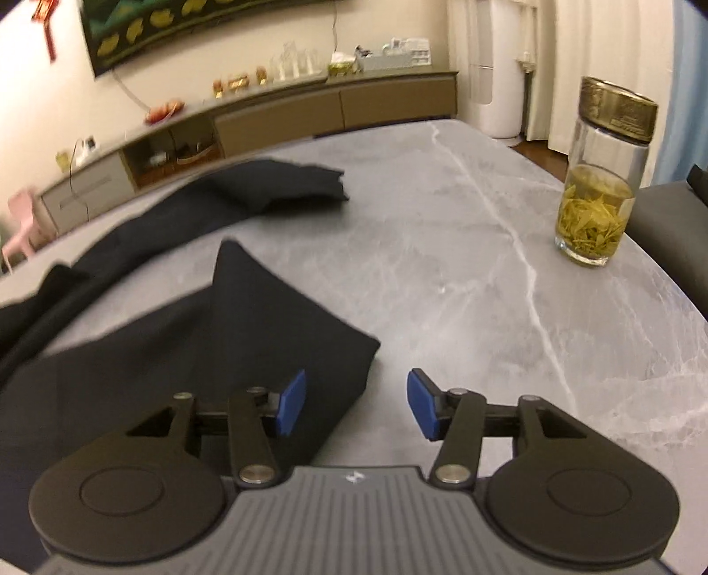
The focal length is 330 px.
Which lies at a shorter distance from the camera: the spot at pixel (248,431) or the spot at pixel (532,72)? The spot at pixel (248,431).
Checking: how far is the long sideboard at pixel (310,110) from my camera right now? Answer in centimeters. 136.0 cm.
Depth order question: does the spot at pixel (609,142) come after the spot at pixel (128,304) going away from the camera? Write 1 for yes and 0 for no. 0
How far away does the spot at pixel (336,132) sit from the point where this was shot? Answer in centimeters. 146.7 cm.
Camera distance of the spot at pixel (313,97)? Answer in centimeters. 132.1 cm.
